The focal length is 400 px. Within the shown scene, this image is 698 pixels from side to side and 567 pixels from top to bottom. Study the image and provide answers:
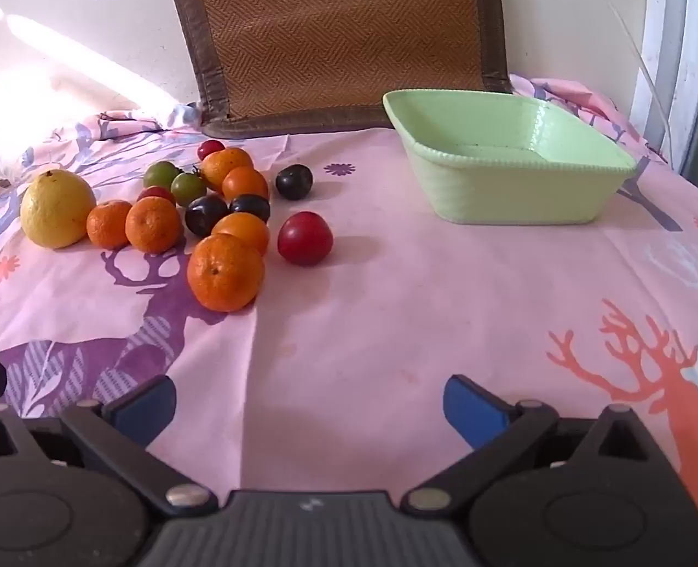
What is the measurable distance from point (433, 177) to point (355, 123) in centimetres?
21.3

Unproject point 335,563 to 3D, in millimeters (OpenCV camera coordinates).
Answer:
(-1, 36, 43)

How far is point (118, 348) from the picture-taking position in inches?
7.26

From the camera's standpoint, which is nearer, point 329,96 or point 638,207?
point 638,207

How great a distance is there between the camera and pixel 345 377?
0.18 m

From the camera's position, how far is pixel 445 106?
1.137 ft

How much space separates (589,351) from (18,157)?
617 mm

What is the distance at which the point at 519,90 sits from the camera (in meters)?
0.45

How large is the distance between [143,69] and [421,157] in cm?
43.0

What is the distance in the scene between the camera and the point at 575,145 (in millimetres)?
303

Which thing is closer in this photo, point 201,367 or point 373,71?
point 201,367

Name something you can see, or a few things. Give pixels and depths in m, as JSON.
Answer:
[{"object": "empty green basin", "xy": [509, 167], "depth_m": 0.214}, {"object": "big yellow pomelo", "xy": [58, 209], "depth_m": 0.234}]

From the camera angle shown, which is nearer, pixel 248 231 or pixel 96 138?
pixel 248 231

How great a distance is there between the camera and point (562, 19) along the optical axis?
1.352ft

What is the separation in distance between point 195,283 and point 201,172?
0.14 m

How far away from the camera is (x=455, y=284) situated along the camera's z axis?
220mm

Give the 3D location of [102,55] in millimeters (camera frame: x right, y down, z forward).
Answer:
(-325, -312, 414)

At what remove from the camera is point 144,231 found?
0.23 metres
